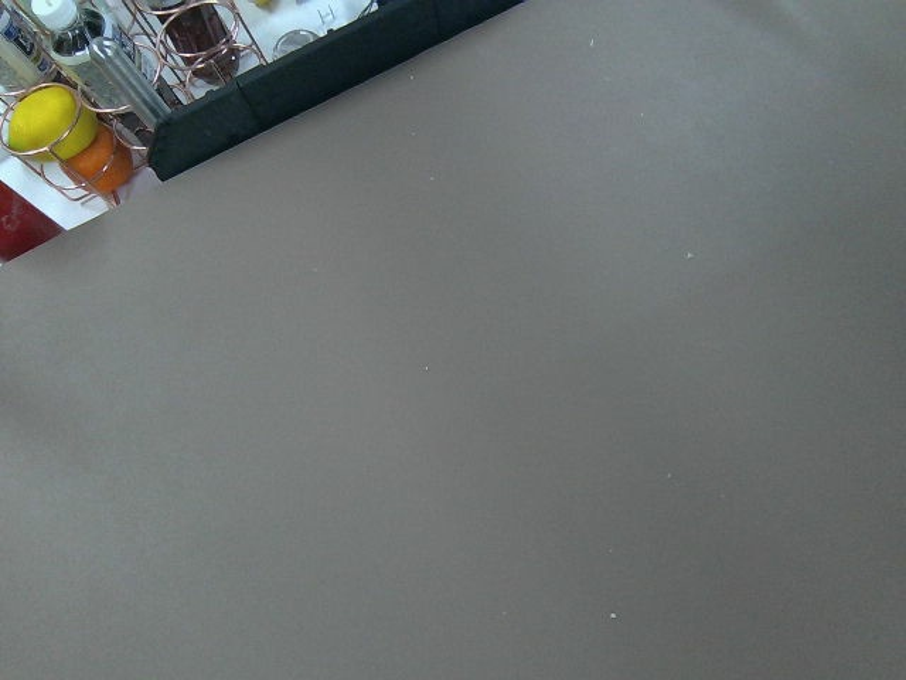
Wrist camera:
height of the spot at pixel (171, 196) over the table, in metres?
~0.000m
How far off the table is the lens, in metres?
~0.455m
